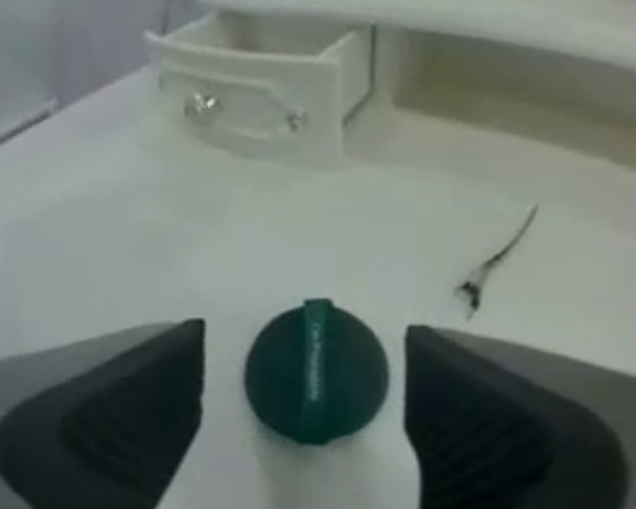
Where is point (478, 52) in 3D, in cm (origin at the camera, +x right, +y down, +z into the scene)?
(14.8, -17.3, 28.2)

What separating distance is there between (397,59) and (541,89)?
139mm

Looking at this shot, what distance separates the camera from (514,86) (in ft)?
0.937

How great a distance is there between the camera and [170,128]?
0.281m

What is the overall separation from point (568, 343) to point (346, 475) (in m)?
0.109

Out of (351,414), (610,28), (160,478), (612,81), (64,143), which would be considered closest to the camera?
(160,478)

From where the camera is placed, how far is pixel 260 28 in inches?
10.59

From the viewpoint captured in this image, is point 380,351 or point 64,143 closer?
point 380,351

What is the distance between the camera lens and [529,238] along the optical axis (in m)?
0.191

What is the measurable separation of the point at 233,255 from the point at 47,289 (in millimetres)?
115

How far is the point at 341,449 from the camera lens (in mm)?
143

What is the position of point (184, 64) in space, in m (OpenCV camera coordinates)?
(-0.090, -0.122, 0.212)

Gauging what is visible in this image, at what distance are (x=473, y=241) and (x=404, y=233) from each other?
3.7 centimetres

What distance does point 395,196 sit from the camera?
217 millimetres

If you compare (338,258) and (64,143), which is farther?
(64,143)

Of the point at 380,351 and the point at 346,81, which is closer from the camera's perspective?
the point at 380,351

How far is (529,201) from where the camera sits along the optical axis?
0.207 metres

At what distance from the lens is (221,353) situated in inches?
6.64

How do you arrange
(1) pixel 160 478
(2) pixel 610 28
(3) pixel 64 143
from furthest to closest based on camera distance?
1. (3) pixel 64 143
2. (2) pixel 610 28
3. (1) pixel 160 478

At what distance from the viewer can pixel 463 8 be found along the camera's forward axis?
18.6cm

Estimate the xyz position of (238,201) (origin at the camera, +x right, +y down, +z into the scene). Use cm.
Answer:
(-4.9, -3.1, 22.3)

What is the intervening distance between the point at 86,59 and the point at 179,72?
61.8cm

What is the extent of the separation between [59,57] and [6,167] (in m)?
0.638
